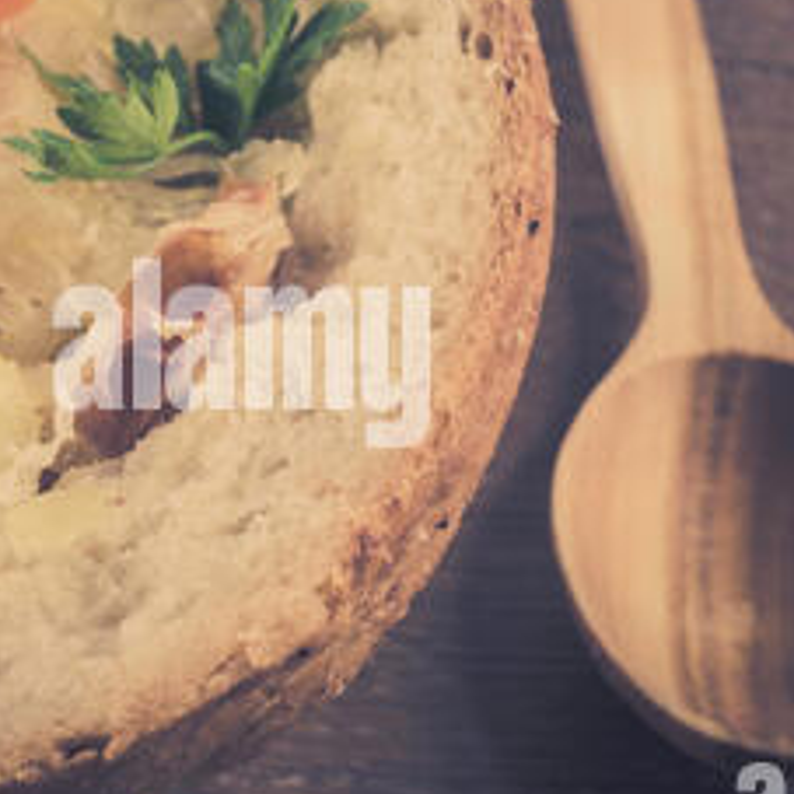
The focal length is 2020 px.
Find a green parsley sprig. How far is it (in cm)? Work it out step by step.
Position in the image: (190, 96)
Edge pixels: (29, 173), (365, 5)
Span in pixels = sqrt((365 - 29)^2 + (173 - 5)^2) = 376 px
True span: about 4.6 cm
Distance from the camera = focal length * true span / span in pixels = 2020 * 4.6 / 376 = 24.7 cm
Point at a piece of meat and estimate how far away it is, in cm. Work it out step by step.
Position in the image: (187, 264)
Edge pixels: (89, 445), (264, 187)
Span in pixels = sqrt((264 - 89)^2 + (445 - 187)^2) = 312 px
True span: about 3.7 cm
Distance from the camera = focal length * true span / span in pixels = 2020 * 3.7 / 312 = 24.0 cm
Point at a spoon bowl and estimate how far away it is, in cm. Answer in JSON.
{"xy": [760, 557], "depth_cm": 28.3}
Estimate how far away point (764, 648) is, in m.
0.277
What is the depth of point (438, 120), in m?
0.254
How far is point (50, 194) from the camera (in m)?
0.248
